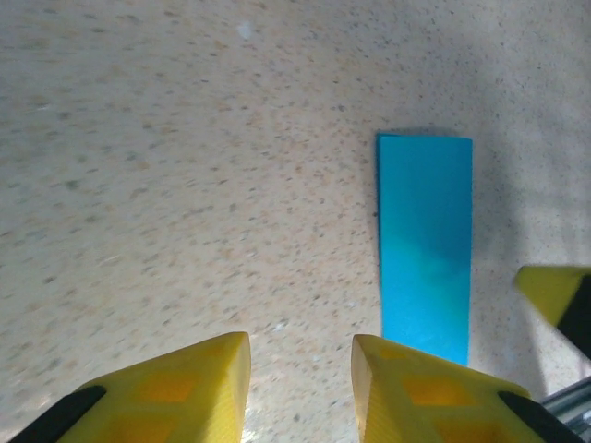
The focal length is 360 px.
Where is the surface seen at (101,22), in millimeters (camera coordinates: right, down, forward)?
(-84, -86, 154)

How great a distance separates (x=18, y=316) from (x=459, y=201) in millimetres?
295

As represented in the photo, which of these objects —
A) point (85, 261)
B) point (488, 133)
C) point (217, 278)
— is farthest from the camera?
point (488, 133)

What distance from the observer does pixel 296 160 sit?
211 millimetres

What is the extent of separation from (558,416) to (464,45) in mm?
426

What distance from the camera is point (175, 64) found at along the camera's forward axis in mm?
172

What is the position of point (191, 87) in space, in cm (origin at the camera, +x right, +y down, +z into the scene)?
(-5.1, -6.6, 17.6)

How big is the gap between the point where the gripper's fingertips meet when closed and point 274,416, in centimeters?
13.9

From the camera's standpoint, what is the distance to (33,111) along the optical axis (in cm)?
14.2

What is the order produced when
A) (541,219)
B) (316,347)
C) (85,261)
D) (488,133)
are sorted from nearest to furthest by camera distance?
(85,261), (316,347), (488,133), (541,219)

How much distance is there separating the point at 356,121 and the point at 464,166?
11.8 cm

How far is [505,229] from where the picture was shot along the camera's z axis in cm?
34.3

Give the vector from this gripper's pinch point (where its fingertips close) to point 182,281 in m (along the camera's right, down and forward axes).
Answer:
(-0.057, -0.005, 0.083)

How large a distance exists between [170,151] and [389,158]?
0.149 metres

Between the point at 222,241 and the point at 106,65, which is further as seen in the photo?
the point at 222,241

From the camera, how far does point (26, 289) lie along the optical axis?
14.2cm

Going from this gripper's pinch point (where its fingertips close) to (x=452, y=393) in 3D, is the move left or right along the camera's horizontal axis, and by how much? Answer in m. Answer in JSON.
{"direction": "right", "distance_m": 0.029}

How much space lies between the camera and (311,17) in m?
0.214

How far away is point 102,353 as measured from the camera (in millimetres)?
157

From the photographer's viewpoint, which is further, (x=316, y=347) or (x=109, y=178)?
(x=316, y=347)

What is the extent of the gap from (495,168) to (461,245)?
0.089 metres

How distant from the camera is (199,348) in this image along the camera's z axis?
80mm

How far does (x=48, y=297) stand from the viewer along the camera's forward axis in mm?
146

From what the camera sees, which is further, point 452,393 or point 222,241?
point 222,241

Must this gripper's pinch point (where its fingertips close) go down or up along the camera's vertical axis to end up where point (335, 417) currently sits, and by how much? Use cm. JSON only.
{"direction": "down", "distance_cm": 9.3}

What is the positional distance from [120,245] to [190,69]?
0.299ft

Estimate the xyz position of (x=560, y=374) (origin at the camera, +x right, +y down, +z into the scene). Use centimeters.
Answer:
(31.0, 18.0, 41.7)
